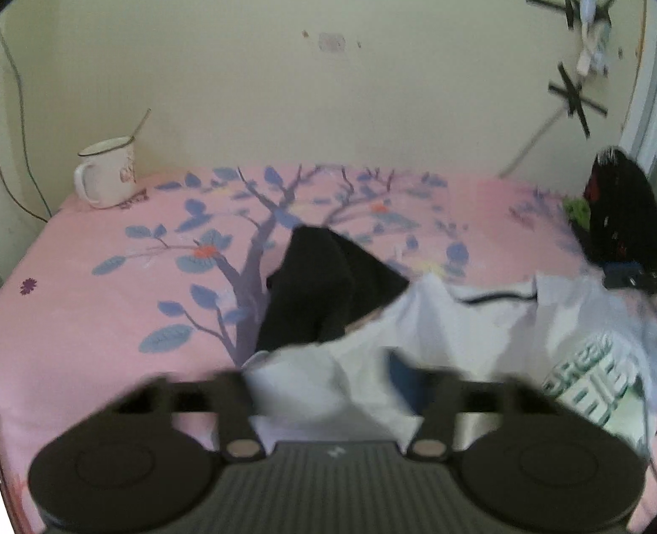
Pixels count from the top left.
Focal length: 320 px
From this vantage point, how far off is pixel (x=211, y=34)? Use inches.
12.7 in.
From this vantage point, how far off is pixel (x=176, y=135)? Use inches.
16.1 in.
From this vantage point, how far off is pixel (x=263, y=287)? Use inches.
10.6 in.
